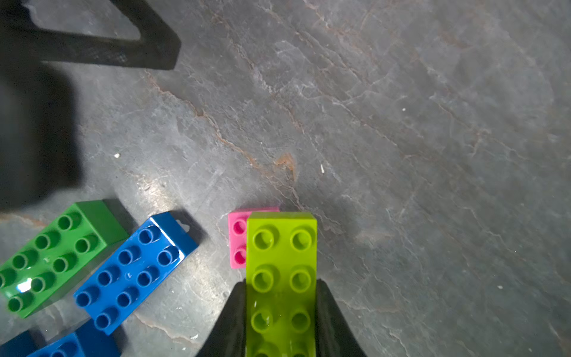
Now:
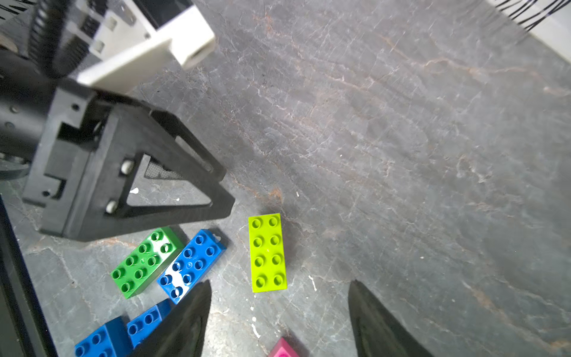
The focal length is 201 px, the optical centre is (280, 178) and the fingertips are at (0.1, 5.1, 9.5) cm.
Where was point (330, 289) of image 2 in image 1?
[356, 319]
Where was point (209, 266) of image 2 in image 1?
[165, 279]
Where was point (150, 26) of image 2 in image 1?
out of view
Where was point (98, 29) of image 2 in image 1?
out of view
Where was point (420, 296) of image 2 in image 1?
[485, 340]
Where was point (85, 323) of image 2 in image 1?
out of view
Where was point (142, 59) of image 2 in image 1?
out of view
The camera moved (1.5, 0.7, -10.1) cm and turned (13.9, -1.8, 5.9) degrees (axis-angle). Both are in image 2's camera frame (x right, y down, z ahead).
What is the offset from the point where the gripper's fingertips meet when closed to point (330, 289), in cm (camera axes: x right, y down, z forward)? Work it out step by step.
Same point in image 1: (356, 319)
Lens distortion: small
Corrected for the turn = (356, 319) rotated by (-13.9, 1.8, -5.9) degrees = (404, 400)
Disparity in y = 400 − 289 = 111 px
Pixels from centre = 400 − 178 = 222 px
Depth = (focal length × move down − pixels from centre × move ahead) / disparity = (201 × 0.7 − 222 × (-10.1)) / 111 = (140.7 − (-2242.2)) / 111 = 2382.9 / 111 = 21.5 cm
Right of the camera ≈ 5.3 cm
Down from the camera ≈ 11.1 cm
Offset = (right, down, depth) − fingertips = (5.3, 11.1, 21.5) − (0.1, 5.1, 9.5) = (5.2, 6.0, 12.0) cm
Between the fingers? no
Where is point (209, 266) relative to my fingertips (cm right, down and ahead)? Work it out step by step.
Same point in image 1: (165, 279)
Lens distortion: small
Corrected for the turn = (165, 279) rotated by (-13.9, 1.8, -5.9) degrees = (169, 361)
Disparity in y = 361 − 266 = 95 px
Pixels from centre = 361 − 178 = 183 px
Depth = (focal length × move down − pixels from centre × move ahead) / disparity = (201 × 0.7 − 183 × (-10.1)) / 95 = (140.7 − (-1848.3)) / 95 = 1989 / 95 = 20.9 cm
Right of the camera ≈ -7.4 cm
Down from the camera ≈ 8.6 cm
Offset = (right, down, depth) − fingertips = (-7.4, 8.6, 20.9) − (0.1, 5.1, 9.5) = (-7.5, 3.5, 11.4) cm
Between the fingers? no
